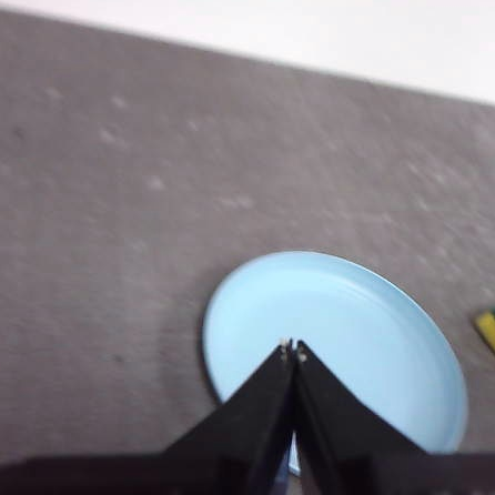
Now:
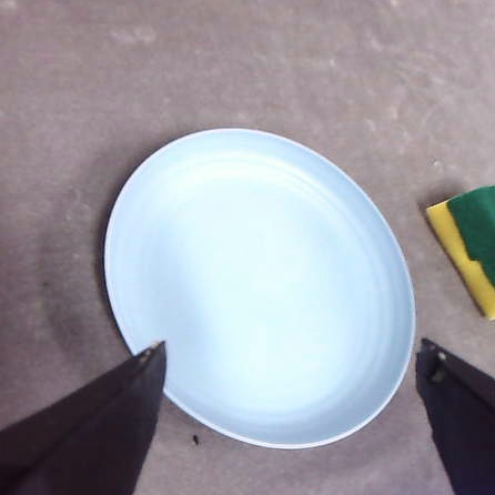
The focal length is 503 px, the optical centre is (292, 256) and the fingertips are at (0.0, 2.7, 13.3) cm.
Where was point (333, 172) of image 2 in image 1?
[386, 285]
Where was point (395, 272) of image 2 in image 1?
[446, 367]
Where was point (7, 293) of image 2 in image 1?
[135, 356]
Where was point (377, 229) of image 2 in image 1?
[428, 330]
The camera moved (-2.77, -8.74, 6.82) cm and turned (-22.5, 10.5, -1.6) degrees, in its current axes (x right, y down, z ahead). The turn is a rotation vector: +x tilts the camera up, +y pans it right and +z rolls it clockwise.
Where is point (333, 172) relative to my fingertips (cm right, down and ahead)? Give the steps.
Match in image 1: (386, 285)
Lens distortion: small
With the camera's turn undone = (386, 285) rotated by (22.5, -10.5, 1.6) degrees = (296, 83)
Parallax in y = 83 - 172 = -89 px
Pixels from centre = 83 - 256 = -173 px
Depth = (focal length · move down - pixels from centre · move ahead) / parallax = (503 · (-8.74) - (-173) · 6.82) / (-89) = (-4396.22 - (-1179.86)) / (-89) = -3216.36 / (-89) = 36.1 cm
Right of the camera = (x - centre x) · depth / focal length = (333 - 292) · 36.1 / 503 = 2.9 cm
Down from the camera = (y - centre y) · depth / focal length = (172 - 256) · 36.1 / 503 = -6.0 cm
From the fingertips = (right, down, depth) - fingertips = (2.9, -6.0, 36.1) - (0.0, 2.7, 13.3) = (2.9, -8.7, 22.8) cm
Between the fingers? no
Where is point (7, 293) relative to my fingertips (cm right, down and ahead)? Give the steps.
Match in image 1: (135, 356)
Lens distortion: small
With the camera's turn undone = (135, 356) rotated by (22.5, -10.5, 1.6) degrees = (25, 149)
Parallax in y = 149 - 293 = -144 px
Pixels from centre = 149 - 256 = -107 px
Depth = (focal length · move down - pixels from centre · move ahead) / parallax = (503 · (-8.74) - (-107) · 6.82) / (-144) = (-4396.22 - (-729.74)) / (-144) = -3666.48 / (-144) = 25.5 cm
Right of the camera = (x - centre x) · depth / focal length = (7 - 292) · 25.5 / 503 = -14.4 cm
Down from the camera = (y - centre y) · depth / focal length = (293 - 256) · 25.5 / 503 = 1.9 cm
From the fingertips = (right, down, depth) - fingertips = (-14.4, 1.9, 25.5) - (0.0, 2.7, 13.3) = (-14.4, -0.8, 12.2) cm
Between the fingers? no
